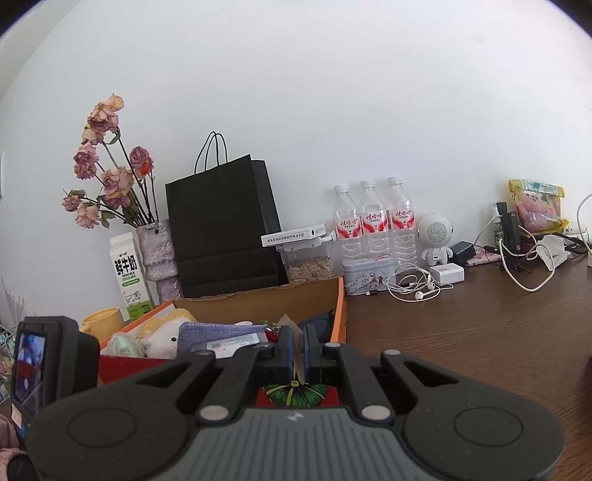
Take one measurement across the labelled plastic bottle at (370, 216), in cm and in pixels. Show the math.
True size ≈ 6.1 cm
Endpoints: (361, 218), (388, 215)
Size in the image = √((388 - 361)² + (218 - 215)²) = 27 px
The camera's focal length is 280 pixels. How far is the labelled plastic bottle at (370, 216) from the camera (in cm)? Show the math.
Depth = focal length · true size / size in the image = 280 · 6.1 / 27 = 63.3 cm
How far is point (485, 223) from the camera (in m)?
0.58
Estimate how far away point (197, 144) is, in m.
0.68
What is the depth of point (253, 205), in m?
0.57
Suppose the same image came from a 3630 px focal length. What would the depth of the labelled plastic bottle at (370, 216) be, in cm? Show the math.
Depth = focal length · true size / size in the image = 3630 · 6.1 / 27 = 820.1 cm
